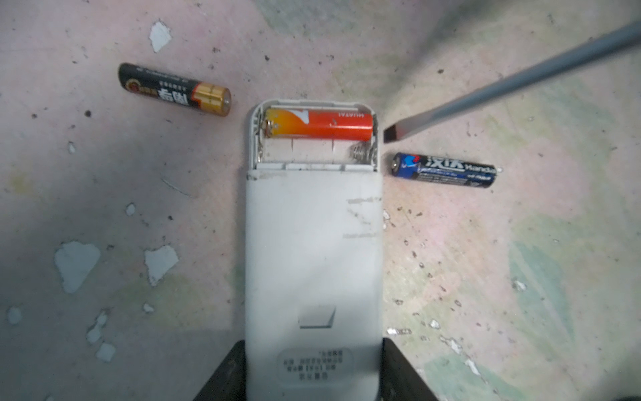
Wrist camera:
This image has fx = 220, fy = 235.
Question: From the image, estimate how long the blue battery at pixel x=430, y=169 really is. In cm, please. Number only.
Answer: 4.5

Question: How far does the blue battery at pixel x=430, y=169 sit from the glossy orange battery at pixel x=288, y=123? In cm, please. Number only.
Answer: 6.3

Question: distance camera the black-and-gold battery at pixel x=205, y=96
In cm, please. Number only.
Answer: 9.2

